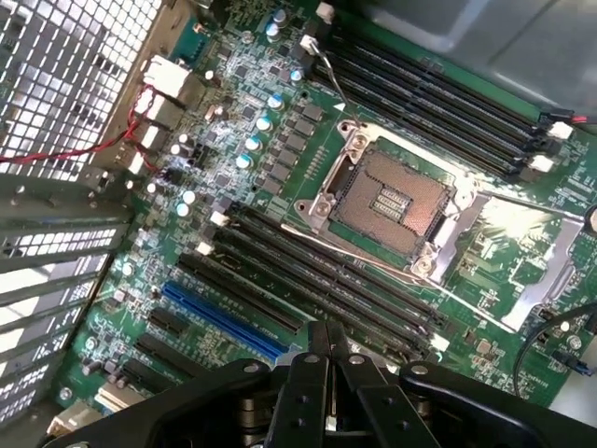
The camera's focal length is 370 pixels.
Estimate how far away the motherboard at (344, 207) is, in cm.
23.0
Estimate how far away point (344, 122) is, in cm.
22.7
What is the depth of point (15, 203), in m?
0.17
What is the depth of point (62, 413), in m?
0.24
